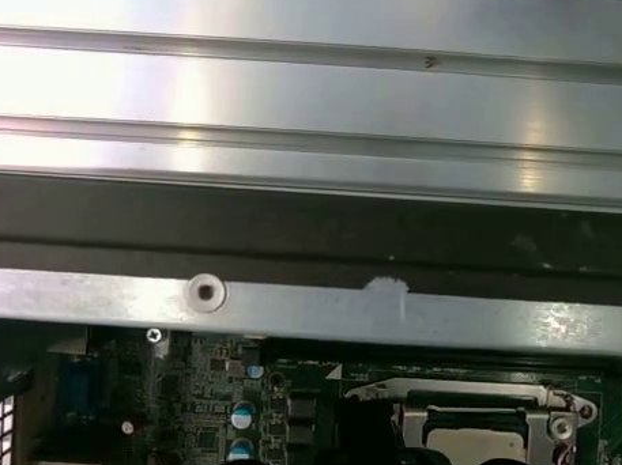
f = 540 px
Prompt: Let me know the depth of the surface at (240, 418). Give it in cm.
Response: Close to 21.0 centimeters.

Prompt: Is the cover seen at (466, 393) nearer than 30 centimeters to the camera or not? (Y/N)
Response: Y.

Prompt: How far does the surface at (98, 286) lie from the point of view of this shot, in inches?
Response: I'd estimate 2.7 inches.

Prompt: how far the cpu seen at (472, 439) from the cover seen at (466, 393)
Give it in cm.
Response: About 1.7 centimeters, straight-line.

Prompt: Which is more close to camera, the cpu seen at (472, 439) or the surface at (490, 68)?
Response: It's the cpu seen at (472, 439).

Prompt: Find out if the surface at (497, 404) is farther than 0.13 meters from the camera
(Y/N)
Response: Y.

